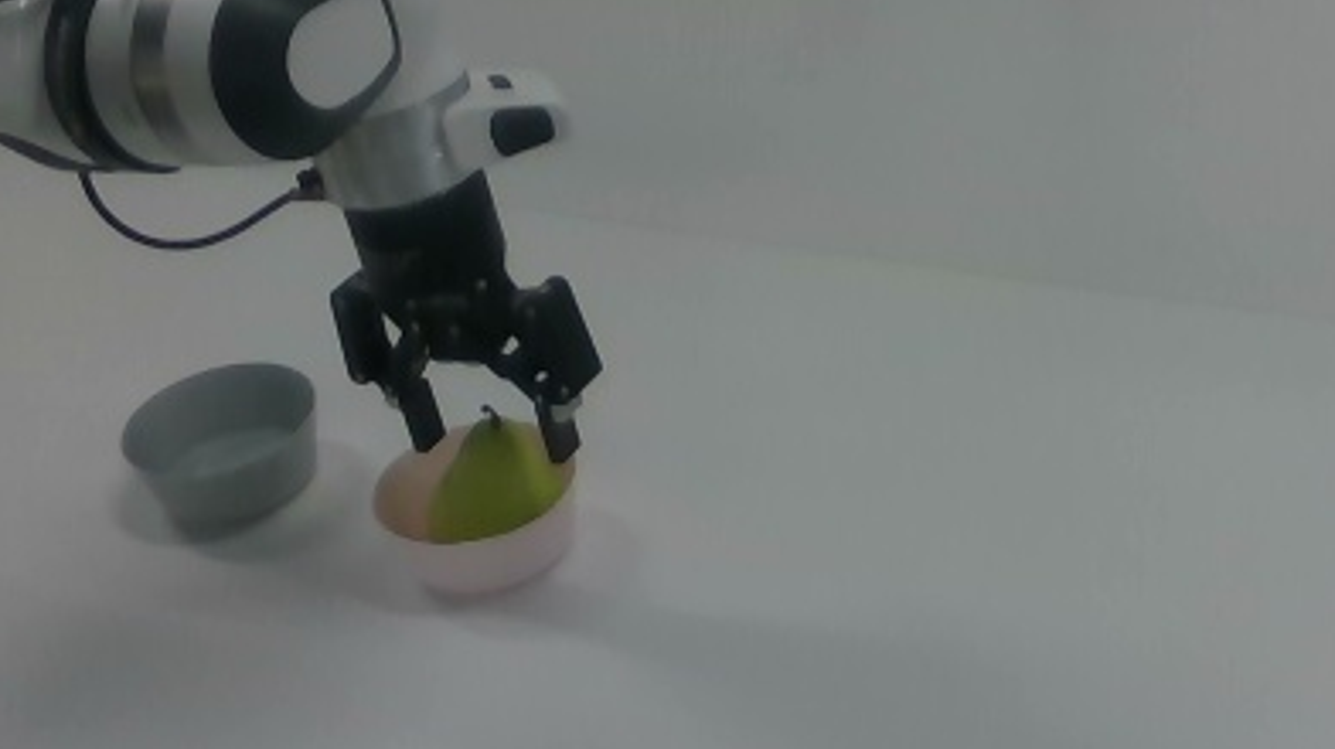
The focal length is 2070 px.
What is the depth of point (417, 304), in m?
1.090
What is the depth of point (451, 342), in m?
1.093
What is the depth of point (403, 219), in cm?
103.2
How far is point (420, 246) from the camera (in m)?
1.038
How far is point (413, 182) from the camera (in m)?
1.016
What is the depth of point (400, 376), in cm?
112.4
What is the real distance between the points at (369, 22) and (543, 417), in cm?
24.5
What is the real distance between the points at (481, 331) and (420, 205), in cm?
7.5
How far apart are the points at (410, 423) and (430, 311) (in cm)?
8.5
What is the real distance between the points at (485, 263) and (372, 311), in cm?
9.4
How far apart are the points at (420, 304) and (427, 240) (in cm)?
6.1
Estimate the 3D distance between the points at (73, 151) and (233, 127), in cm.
10.5
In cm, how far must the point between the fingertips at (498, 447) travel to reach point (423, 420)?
4.7
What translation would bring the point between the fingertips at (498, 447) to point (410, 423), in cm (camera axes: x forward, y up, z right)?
0.6, 1.3, -5.0
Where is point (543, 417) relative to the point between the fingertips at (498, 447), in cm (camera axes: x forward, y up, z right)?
-4.5, 1.8, 3.0
